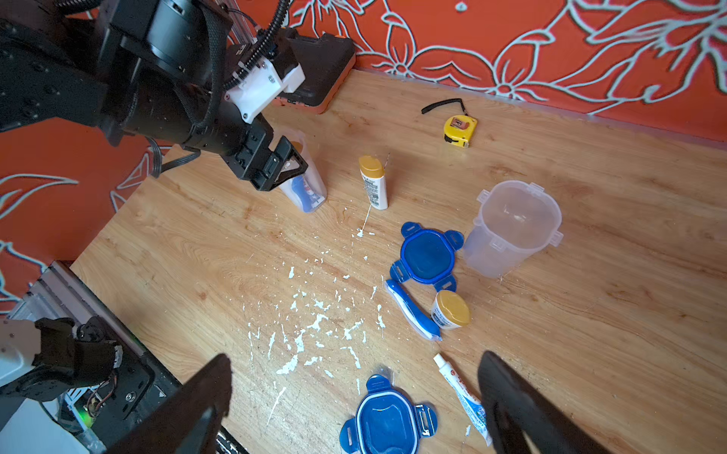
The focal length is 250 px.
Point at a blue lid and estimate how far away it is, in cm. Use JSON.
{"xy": [425, 263], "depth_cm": 41.3}
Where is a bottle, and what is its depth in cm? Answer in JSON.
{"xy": [369, 164], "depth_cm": 37.4}
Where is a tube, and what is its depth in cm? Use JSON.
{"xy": [470, 402], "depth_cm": 32.2}
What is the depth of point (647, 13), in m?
0.36
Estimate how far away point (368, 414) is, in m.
0.35
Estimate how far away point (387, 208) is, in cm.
47.2
